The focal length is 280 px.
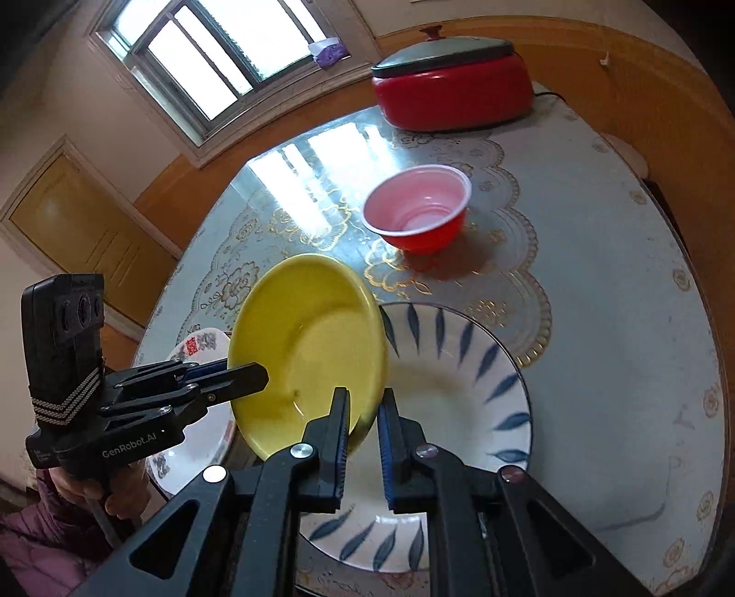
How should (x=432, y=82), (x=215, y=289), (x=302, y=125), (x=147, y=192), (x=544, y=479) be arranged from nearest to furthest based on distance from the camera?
(x=544, y=479)
(x=432, y=82)
(x=215, y=289)
(x=302, y=125)
(x=147, y=192)

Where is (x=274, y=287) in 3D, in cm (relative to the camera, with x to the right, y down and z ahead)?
(-5.5, -2.1, 17.2)

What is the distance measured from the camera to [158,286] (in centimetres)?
221.7

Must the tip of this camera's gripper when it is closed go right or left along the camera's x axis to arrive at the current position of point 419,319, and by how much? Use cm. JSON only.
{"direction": "right", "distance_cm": 4.0}

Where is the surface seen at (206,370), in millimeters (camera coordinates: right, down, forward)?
(-107, 34, 171)

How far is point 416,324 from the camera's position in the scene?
20.1cm

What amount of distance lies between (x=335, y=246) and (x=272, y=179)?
0.404 m

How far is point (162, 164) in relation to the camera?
146.9cm

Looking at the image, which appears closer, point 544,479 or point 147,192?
point 544,479

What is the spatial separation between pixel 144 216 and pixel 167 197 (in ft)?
1.732

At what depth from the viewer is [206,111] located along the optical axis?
126.1 cm

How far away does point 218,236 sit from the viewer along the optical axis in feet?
1.899

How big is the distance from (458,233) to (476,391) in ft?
0.590

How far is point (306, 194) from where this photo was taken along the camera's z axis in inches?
19.01

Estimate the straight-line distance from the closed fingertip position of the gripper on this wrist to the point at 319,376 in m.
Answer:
0.050

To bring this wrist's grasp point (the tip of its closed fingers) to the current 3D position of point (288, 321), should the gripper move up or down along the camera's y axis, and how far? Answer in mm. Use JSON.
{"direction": "up", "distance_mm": 36}

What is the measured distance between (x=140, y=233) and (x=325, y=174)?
8.571 ft

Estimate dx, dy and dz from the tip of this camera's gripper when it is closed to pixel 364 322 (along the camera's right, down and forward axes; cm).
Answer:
(0.0, -3.6, 2.5)

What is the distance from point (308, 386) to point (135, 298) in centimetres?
275.8

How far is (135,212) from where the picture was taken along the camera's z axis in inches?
74.33

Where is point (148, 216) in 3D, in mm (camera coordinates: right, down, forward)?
(-2032, -991, 1984)

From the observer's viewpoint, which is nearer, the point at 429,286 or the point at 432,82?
the point at 429,286

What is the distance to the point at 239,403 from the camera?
164 mm

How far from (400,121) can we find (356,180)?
0.523 ft

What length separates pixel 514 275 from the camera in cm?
23.3

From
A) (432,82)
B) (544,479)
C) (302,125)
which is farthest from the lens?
(302,125)

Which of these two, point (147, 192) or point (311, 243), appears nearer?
point (311, 243)
